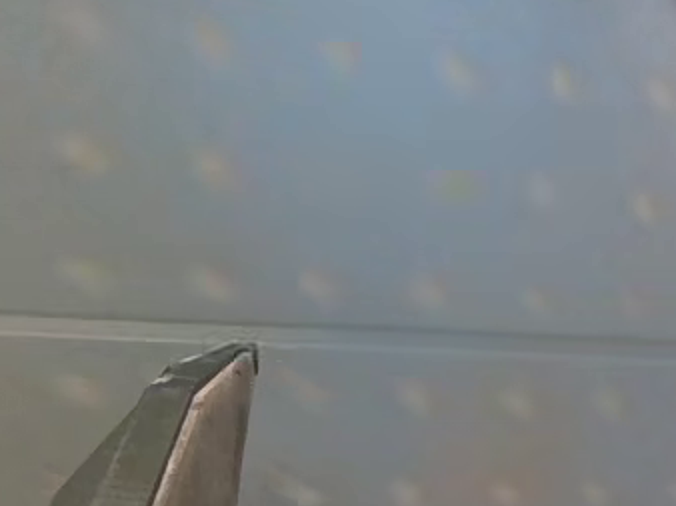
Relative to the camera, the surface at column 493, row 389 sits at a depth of 18.0 centimetres.
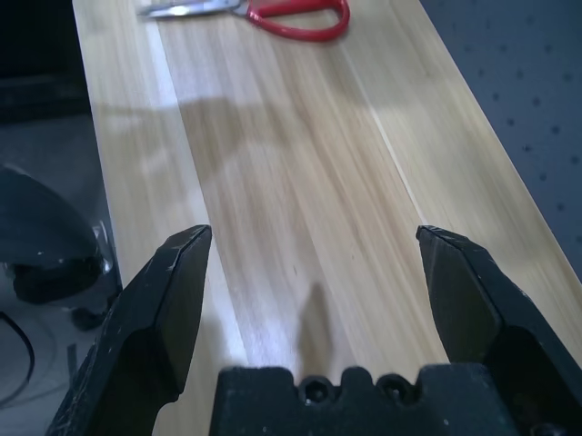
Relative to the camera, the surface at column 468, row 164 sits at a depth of 26.4 centimetres.
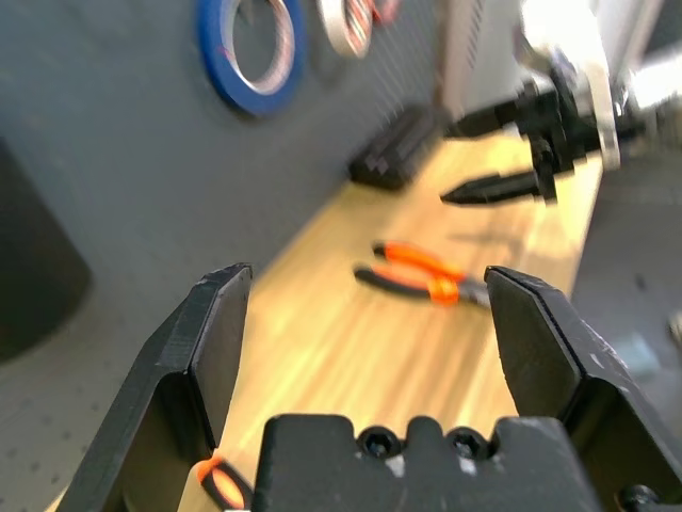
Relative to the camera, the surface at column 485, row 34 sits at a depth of 87.0 centimetres.
